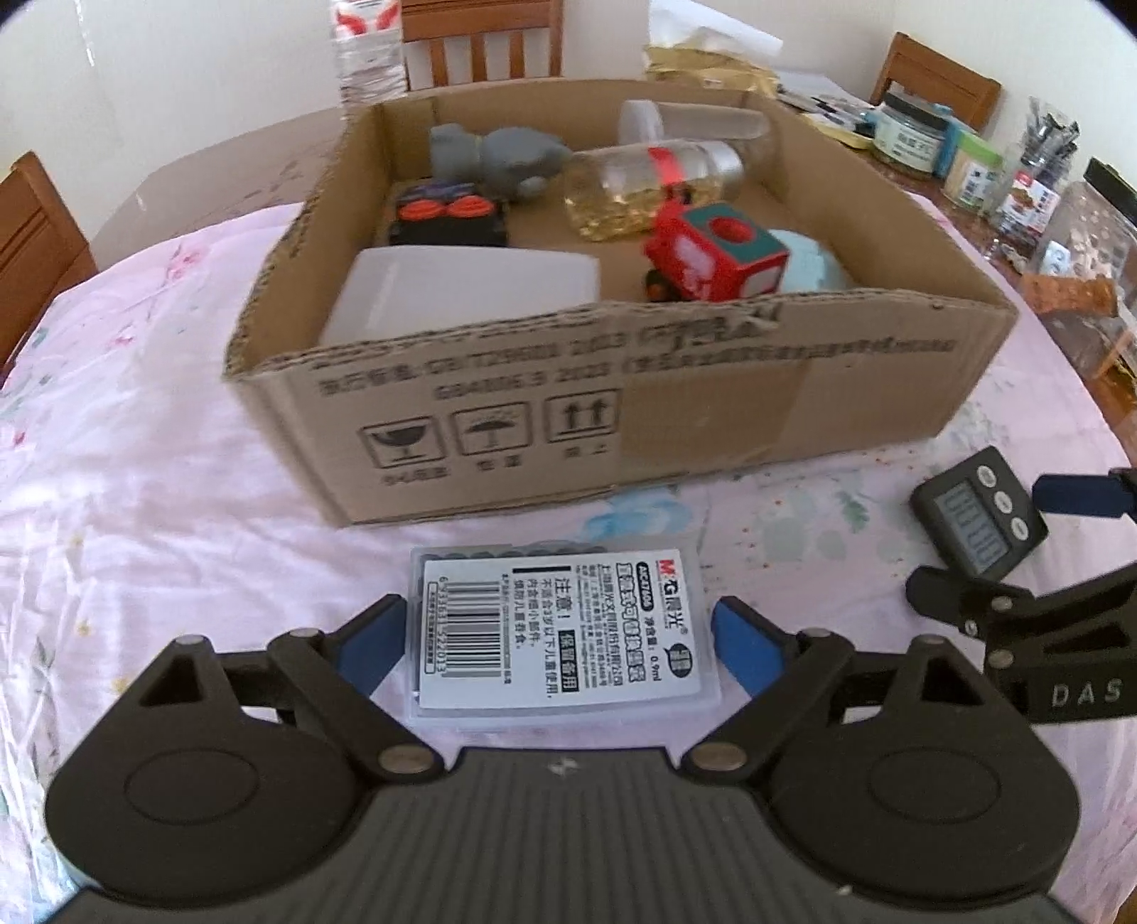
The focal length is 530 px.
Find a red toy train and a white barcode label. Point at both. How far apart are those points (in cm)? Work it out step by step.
Red toy train: at (704, 251), depth ≈ 16.2 cm
White barcode label: at (526, 630), depth ≈ 14.3 cm
Gap in the image plane ≈ 13.1 cm
Depth gap = 16.2 - 14.3 = 1.9 cm
Straight-line distance = sqrt(gap in the image plane^2 + depth gap^2) = sqrt(13.1^2 + 1.9^2) = 13.2 cm
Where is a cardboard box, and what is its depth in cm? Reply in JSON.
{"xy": [594, 399], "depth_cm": 13.5}
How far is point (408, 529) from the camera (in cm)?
17.0
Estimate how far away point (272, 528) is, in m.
0.17
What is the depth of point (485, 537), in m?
0.17
